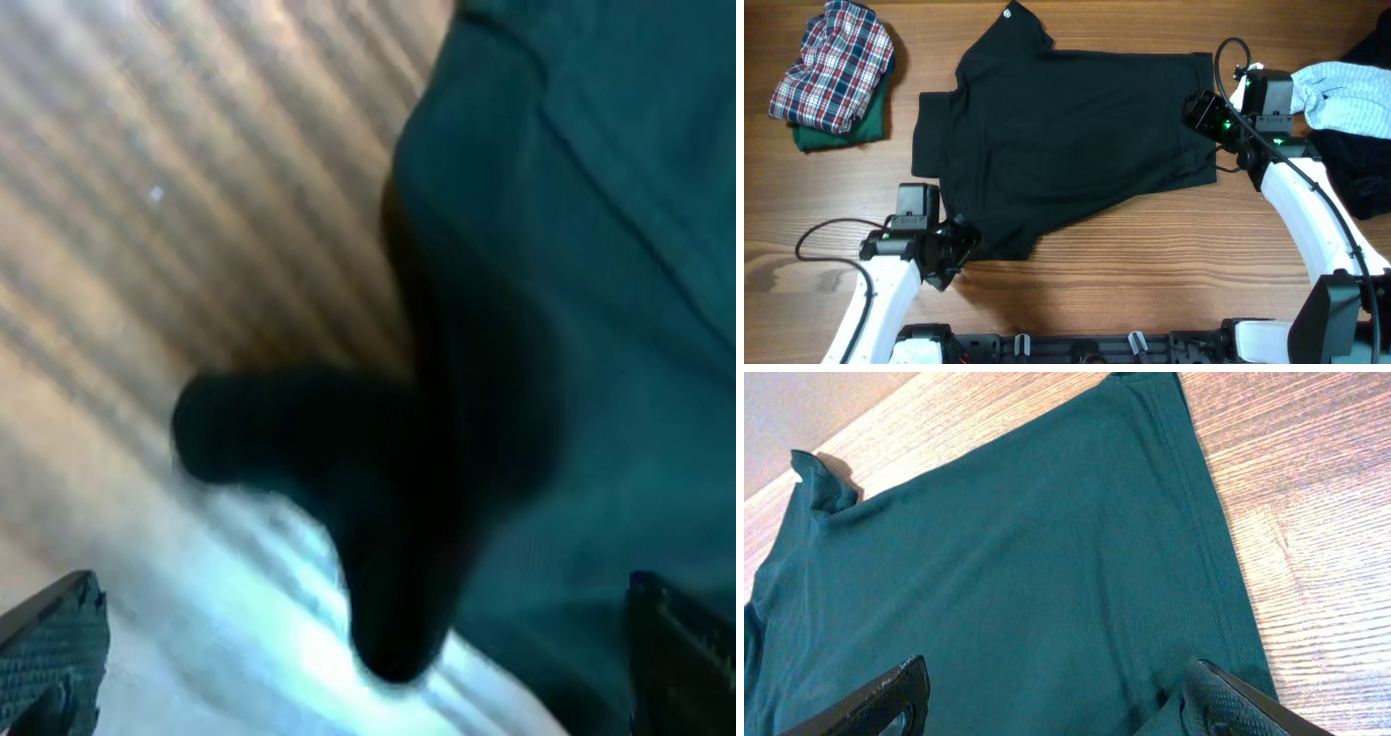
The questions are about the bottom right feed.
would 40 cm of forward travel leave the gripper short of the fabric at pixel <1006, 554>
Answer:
No
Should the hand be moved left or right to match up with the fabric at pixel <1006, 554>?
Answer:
Should be left.
